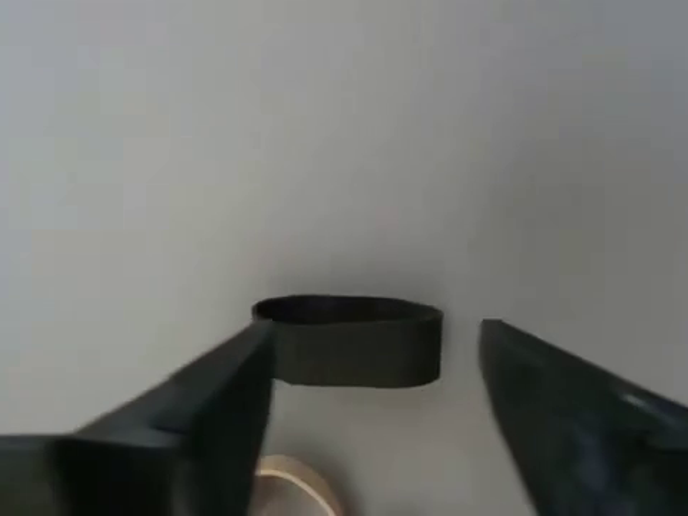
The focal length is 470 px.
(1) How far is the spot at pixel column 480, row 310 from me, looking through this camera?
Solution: 0.146 m
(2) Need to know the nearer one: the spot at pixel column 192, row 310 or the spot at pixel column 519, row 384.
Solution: the spot at pixel column 519, row 384
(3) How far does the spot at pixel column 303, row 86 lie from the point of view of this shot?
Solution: 0.141 m
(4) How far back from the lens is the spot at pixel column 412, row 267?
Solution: 0.146 m
